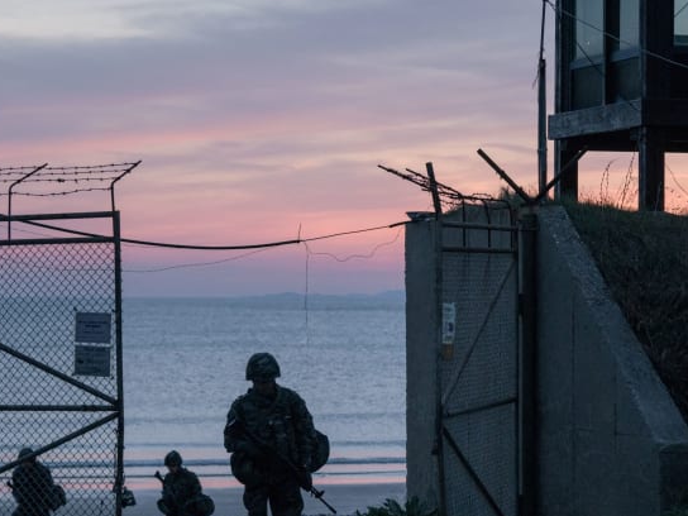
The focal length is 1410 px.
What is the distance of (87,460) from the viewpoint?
3408 centimetres

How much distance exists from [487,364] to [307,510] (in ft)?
35.3

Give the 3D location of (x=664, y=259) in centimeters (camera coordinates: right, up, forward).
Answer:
(307, -2, 1343)

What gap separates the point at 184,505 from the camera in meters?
18.0

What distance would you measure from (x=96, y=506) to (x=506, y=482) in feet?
36.6

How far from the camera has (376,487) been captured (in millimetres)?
27327

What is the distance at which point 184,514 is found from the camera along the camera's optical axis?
1793 centimetres

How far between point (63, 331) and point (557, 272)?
50.9 metres

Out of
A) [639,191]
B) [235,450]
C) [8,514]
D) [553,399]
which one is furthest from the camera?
[8,514]

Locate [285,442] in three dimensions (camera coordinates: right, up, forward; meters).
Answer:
(-0.45, -1.40, 10.81)

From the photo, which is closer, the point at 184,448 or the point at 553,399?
the point at 553,399

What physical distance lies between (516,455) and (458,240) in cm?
246

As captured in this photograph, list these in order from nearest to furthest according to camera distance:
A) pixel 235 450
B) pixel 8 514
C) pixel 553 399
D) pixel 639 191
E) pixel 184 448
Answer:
pixel 235 450 → pixel 553 399 → pixel 639 191 → pixel 8 514 → pixel 184 448

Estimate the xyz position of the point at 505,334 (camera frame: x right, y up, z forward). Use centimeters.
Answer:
(150, -71, 1313)

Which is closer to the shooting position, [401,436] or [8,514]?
[8,514]

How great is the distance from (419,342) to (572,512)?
3.05 m

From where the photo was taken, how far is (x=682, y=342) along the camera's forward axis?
12648 millimetres

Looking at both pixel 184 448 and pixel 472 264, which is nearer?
pixel 472 264

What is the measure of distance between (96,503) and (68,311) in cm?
4267

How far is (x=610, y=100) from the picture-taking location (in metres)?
17.6

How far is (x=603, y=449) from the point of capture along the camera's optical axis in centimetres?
1191

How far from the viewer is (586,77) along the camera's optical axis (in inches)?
722

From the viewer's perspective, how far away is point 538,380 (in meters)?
13.1
